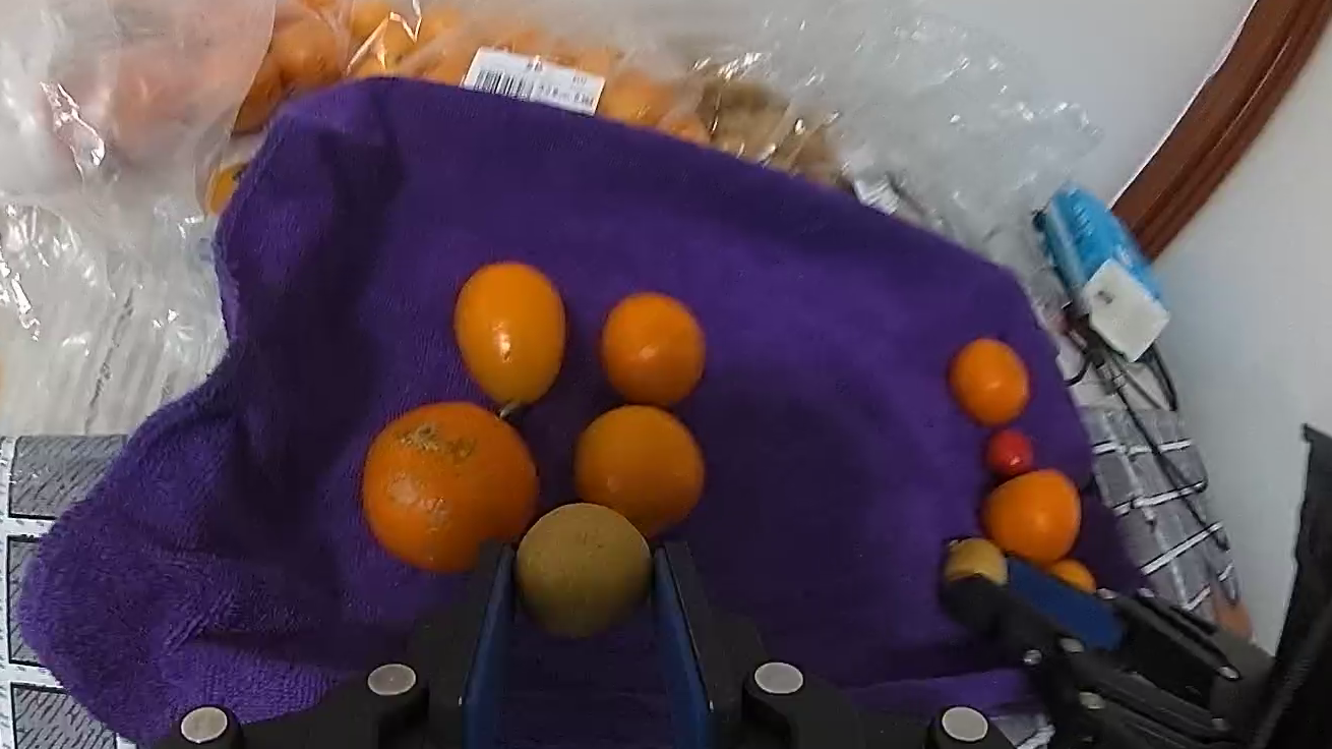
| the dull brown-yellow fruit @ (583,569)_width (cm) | 2.5 |
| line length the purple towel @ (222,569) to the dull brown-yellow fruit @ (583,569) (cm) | 7.0 |
